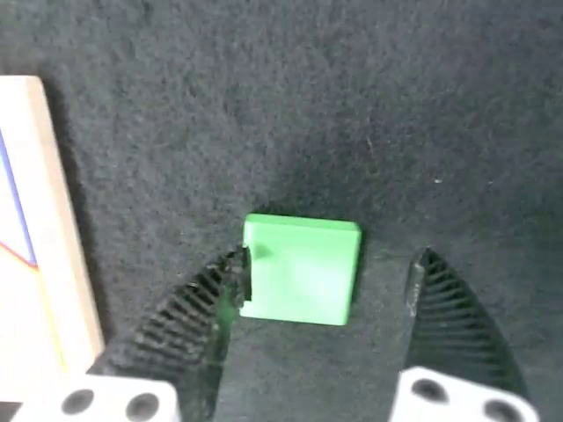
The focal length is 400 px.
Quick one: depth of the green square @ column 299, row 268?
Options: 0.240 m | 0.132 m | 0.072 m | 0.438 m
0.132 m
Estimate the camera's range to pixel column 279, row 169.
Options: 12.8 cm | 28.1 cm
12.8 cm
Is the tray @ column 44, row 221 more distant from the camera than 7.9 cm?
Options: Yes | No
Yes
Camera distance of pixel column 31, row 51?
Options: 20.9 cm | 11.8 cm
11.8 cm
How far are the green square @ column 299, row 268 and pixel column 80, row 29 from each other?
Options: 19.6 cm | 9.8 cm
9.8 cm
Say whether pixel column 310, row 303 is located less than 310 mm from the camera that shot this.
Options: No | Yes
Yes
